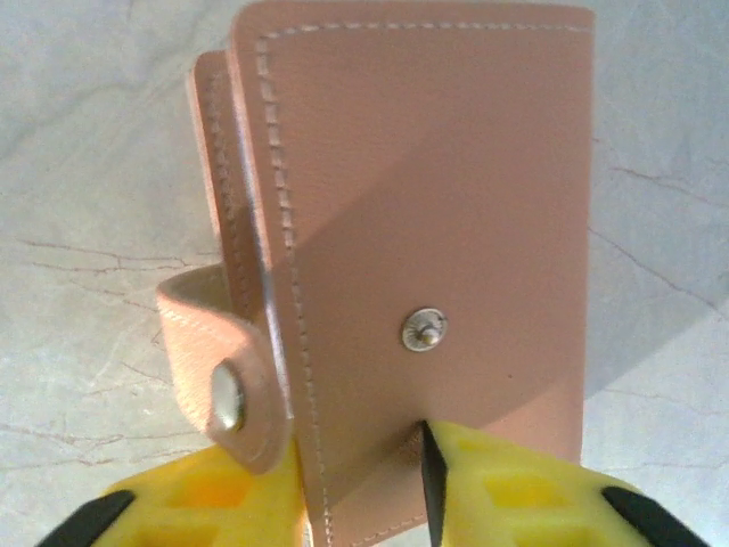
### Which one is closer up, the card holder at (434,205) or the spot at pixel (706,119)?
The card holder at (434,205)

### Which one is closer up, the spot at pixel (688,328) or the spot at pixel (512,76)?
The spot at pixel (512,76)

### Which one is closer up, the spot at pixel (317,187) or the spot at pixel (478,405)?
The spot at pixel (317,187)

### Say the depth of the spot at pixel (688,193).
About 11.8 centimetres

